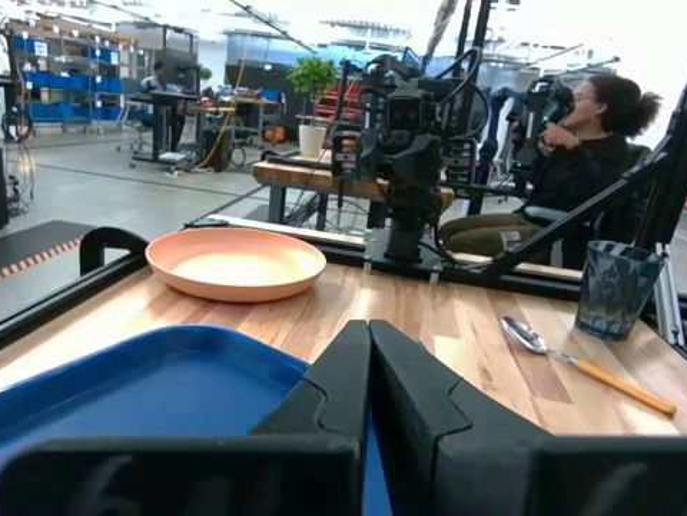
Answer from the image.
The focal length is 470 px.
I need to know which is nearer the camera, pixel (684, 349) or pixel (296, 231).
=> pixel (684, 349)
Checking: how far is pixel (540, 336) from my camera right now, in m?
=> 0.608 m
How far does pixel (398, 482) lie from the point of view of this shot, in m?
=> 0.078 m
